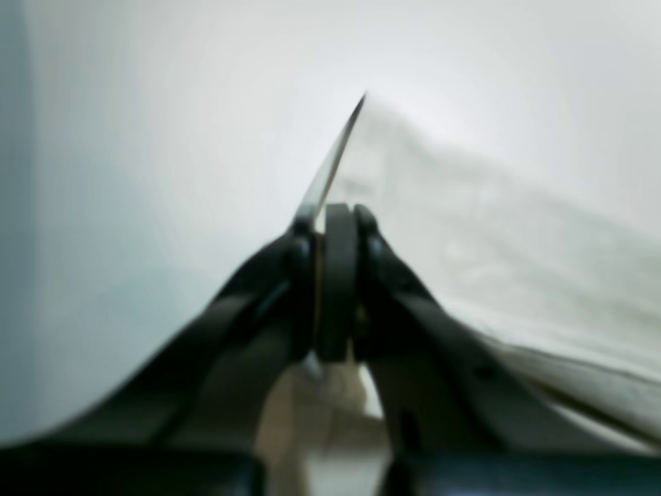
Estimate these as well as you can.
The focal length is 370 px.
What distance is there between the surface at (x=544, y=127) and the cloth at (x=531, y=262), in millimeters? 76 mm.
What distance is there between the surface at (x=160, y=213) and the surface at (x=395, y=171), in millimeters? 110 mm.
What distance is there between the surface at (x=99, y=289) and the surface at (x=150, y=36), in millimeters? 129 mm.
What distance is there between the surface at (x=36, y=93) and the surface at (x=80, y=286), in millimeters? 97 mm.
